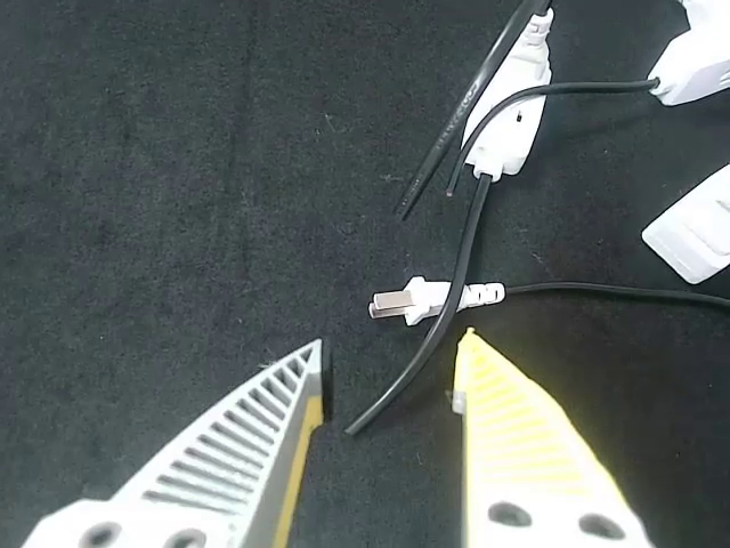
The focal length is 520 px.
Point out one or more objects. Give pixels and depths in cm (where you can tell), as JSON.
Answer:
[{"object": "long white connector", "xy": [508, 114], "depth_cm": 21.9}, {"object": "small plug", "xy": [428, 301], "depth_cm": 19.4}, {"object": "black cord", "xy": [468, 228]}]

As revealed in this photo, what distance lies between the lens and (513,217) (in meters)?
0.23

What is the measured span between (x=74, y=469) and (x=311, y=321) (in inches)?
4.10

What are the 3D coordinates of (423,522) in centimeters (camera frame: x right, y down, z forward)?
(2.5, 9.1, 18.7)

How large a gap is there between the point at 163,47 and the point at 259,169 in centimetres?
8.6

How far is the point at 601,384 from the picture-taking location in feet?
0.66

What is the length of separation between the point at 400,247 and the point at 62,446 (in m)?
0.15

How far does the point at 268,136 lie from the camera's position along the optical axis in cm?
24.0

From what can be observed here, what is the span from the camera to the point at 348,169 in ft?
0.77

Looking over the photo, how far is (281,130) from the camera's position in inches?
9.48

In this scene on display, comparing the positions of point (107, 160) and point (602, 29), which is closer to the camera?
point (107, 160)

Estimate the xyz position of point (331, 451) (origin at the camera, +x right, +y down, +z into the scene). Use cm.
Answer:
(-0.8, 6.9, 19.5)

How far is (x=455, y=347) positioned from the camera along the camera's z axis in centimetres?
20.6

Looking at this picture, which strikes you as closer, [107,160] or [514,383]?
[514,383]

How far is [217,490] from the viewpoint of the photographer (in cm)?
8.4

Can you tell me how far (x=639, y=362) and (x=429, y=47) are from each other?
0.17m

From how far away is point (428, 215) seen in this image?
0.741ft

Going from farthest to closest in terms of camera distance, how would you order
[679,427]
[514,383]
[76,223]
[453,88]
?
[453,88] → [76,223] → [679,427] → [514,383]
